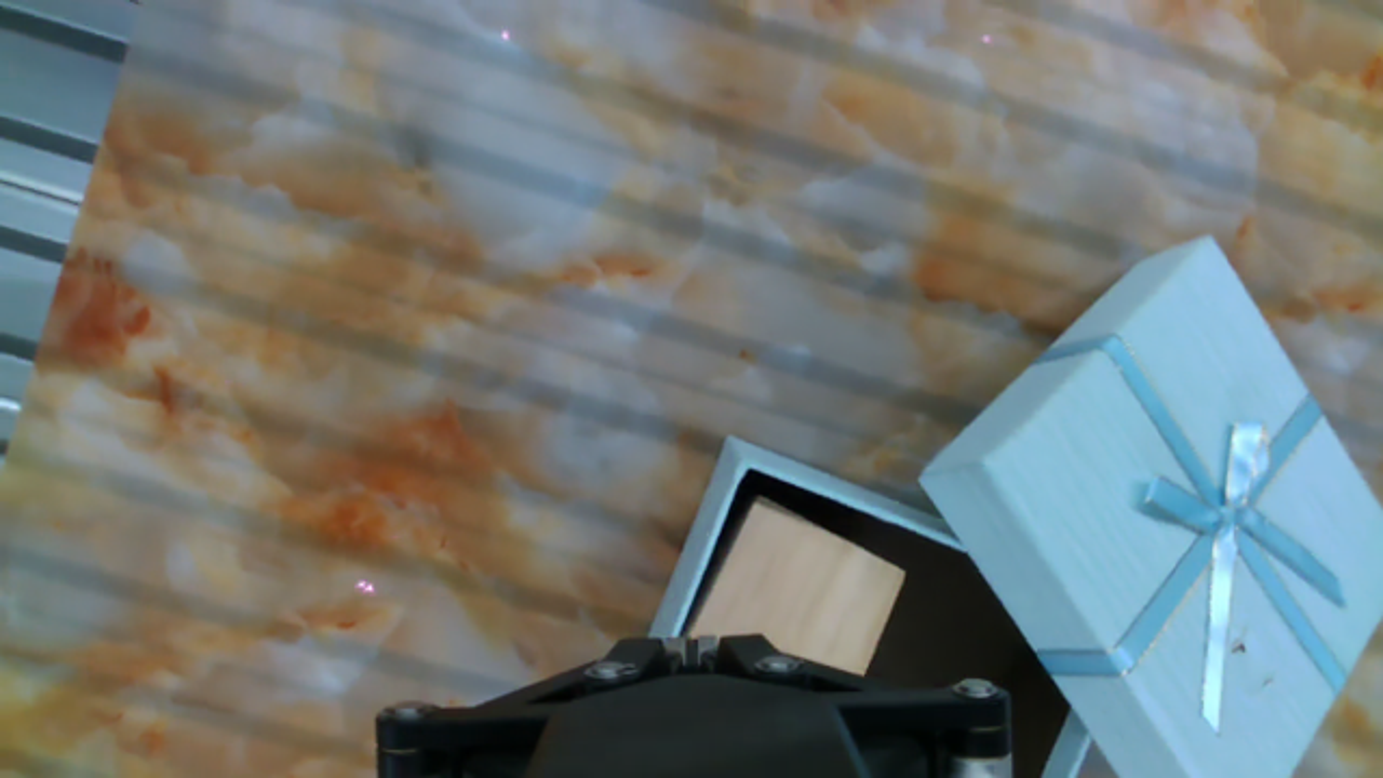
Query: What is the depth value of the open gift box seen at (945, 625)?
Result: 35.4 centimeters
